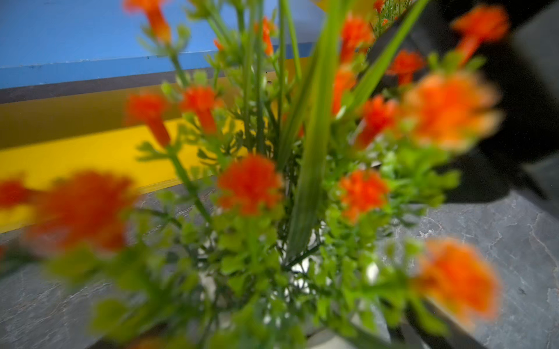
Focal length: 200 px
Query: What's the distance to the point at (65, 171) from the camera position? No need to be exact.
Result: 23 centimetres
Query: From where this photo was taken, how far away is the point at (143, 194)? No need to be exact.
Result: 23 centimetres
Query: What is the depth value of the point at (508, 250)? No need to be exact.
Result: 24 centimetres
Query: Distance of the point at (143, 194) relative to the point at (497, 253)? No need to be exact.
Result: 43 centimetres
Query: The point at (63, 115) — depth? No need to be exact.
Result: 27 centimetres
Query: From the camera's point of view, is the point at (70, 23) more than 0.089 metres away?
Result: Yes
